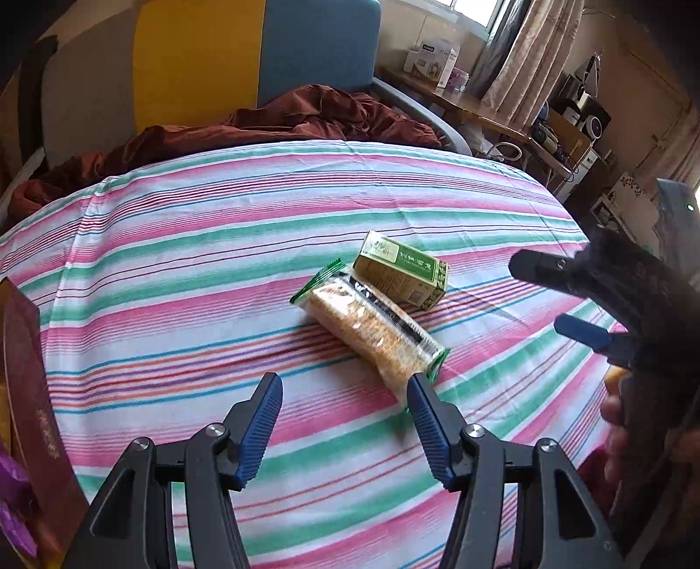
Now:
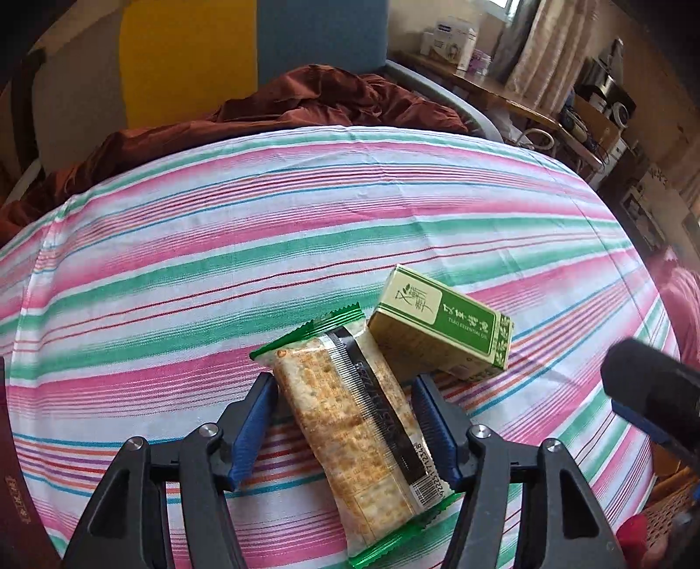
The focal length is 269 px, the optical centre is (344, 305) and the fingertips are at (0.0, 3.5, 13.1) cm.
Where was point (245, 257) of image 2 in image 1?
[286, 225]
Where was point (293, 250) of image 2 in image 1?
[320, 223]
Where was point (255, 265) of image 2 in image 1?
[294, 231]
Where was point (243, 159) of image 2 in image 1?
[272, 160]
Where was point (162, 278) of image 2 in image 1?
[223, 235]
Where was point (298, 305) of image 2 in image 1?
[328, 255]
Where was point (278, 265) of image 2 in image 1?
[310, 231]
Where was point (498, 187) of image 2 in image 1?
[462, 190]
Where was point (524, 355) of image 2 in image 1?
[479, 297]
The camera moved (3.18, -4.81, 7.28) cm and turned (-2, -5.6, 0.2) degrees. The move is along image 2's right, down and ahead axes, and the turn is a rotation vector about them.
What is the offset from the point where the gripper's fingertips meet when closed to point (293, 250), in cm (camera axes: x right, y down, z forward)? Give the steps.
In image 1: (320, 223)
Lens distortion: small
Without the rotation = (320, 223) rotated by (2, 5.6, -0.2) degrees = (346, 213)
Shift in x = 346 - 293 = 53 px
Pixels from centre = 346 - 344 = 2 px
Depth = (focal length · move right - pixels from centre · move ahead) / shift = (269 · 3.18 - 2 · 7.28) / 53 = (855.42 - 14.56) / 53 = 840.86 / 53 = 15.9 cm
Right of the camera = (x - centre x) · depth / focal length = (293 - 344) · 15.9 / 269 = -3.0 cm
Down from the camera = (y - centre y) · depth / focal length = (250 - 305) · 15.9 / 269 = -3.3 cm
Offset = (right, down, depth) - fingertips = (-3.0, -3.3, 15.9) - (0.0, 3.5, 13.1) = (-3.0, -6.8, 2.8) cm
Between the fingers? no
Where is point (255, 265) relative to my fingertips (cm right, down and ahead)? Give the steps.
In image 1: (294, 231)
Lens distortion: small
Without the rotation = (294, 231) rotated by (2, 5.6, -0.2) degrees = (320, 222)
Shift in x = 320 - 255 = 65 px
Pixels from centre = 320 - 344 = -24 px
Depth = (focal length · move right - pixels from centre · move ahead) / shift = (269 · 3.18 - (-24) · 7.28) / 65 = (855.42 - (-174.72)) / 65 = 1030.14 / 65 = 15.8 cm
Right of the camera ≈ -5.5 cm
Down from the camera ≈ -2.5 cm
Offset = (right, down, depth) - fingertips = (-5.5, -2.5, 15.8) - (0.0, 3.5, 13.1) = (-5.5, -6.0, 2.7) cm
Between the fingers? no
